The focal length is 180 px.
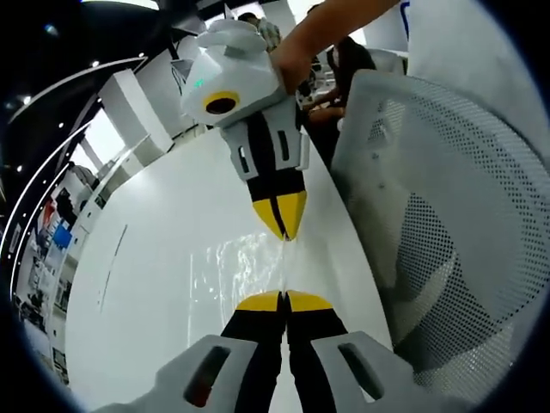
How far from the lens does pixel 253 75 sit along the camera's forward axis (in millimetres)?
100

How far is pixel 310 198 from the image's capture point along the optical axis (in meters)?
0.263

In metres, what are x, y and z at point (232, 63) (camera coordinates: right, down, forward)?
(-0.032, -0.095, 0.089)

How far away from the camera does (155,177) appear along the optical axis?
22.37 inches

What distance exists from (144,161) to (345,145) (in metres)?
4.124

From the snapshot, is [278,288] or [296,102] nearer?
[296,102]

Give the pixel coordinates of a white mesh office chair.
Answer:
(448, 224)

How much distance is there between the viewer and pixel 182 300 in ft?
0.682

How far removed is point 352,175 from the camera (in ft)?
0.791

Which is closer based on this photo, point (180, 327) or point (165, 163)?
point (180, 327)

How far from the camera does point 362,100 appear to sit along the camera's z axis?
18.6 cm

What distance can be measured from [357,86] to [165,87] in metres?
4.742

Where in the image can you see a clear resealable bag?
[245,268]

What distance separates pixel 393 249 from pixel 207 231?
0.270 m

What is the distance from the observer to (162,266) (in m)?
0.262

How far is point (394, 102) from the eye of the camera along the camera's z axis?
0.470ft

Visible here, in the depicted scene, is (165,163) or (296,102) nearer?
(296,102)

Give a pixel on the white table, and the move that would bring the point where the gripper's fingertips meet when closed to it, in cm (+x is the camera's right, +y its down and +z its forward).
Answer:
(146, 258), offset (-27.3, 5.4, 16.5)

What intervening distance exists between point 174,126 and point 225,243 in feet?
15.661

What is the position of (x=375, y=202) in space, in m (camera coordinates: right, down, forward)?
(0.115, -0.006, 0.200)
